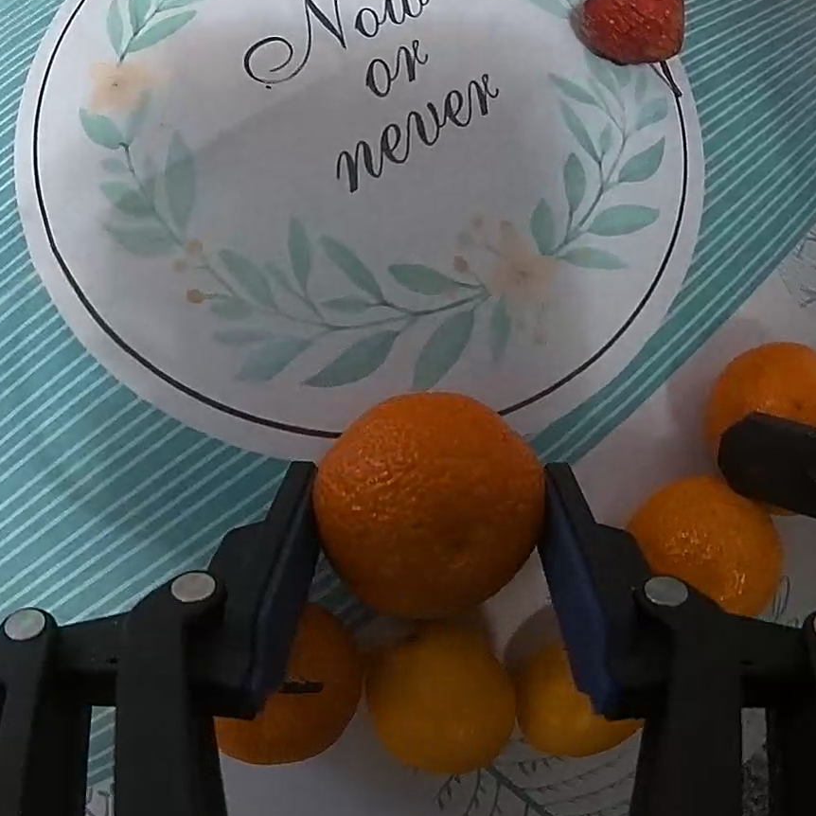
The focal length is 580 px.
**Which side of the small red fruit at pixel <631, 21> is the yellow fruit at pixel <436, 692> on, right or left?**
Left.

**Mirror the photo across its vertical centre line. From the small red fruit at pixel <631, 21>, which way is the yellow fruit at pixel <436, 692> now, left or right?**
Right.

